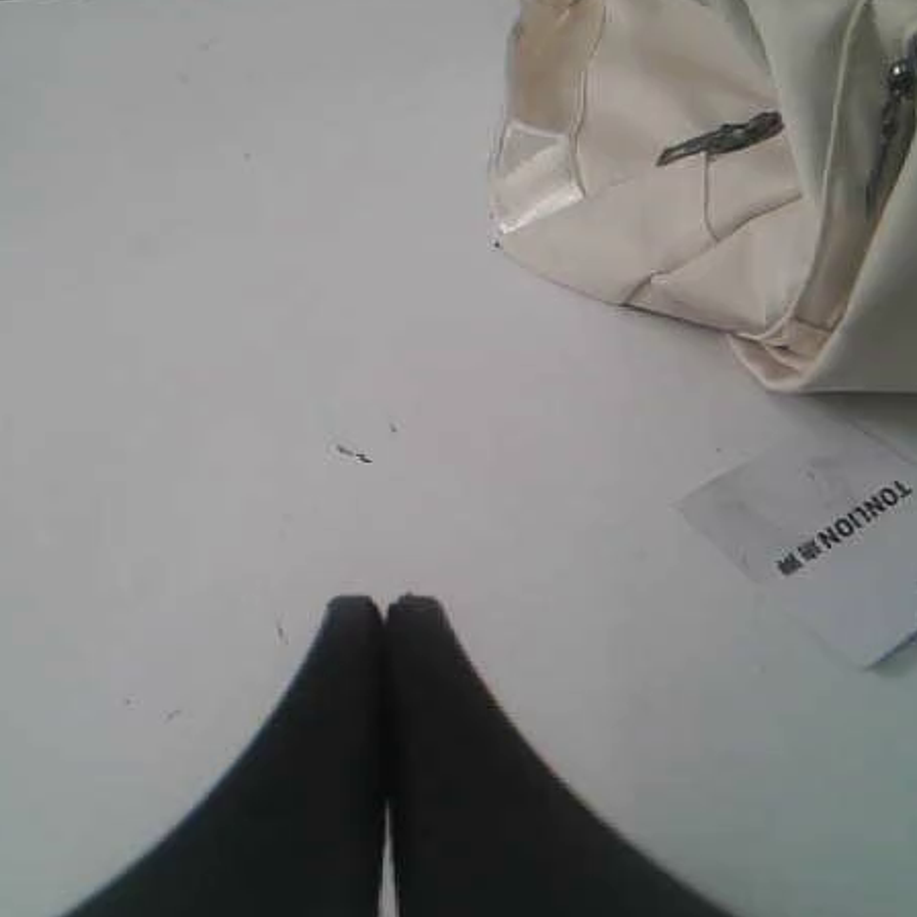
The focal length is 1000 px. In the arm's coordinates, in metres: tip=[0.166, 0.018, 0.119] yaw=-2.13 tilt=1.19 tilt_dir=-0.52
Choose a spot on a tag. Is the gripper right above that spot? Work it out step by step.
Tag: at (852, 551)
Going straight down, the gripper lands: below the picture
Gap right in the picture ≈ 0.117 m
Gap up in the picture ≈ 0.109 m
Picture right, in the arm's axes = (cos(yaw), sin(yaw)) = (cos(-2.13), sin(-2.13)) = (-0.531, -0.848)
Picture up, in the arm's axes = (-sin(yaw), cos(yaw)) = (0.848, -0.531)
Move = gap right × picture right + gap up × picture up = 0.117 × (-0.531, -0.848) + 0.109 × (0.848, -0.531) = (0.030, -0.157) m
Target = tip + move = (0.166, 0.018) + (0.030, -0.157) = (0.196, -0.139) m
Length of the move = √(0.030² + (-0.157)²) = 0.160 m
Lined up (within 0.02 m)? 0.160 ≥ 0.02, so no
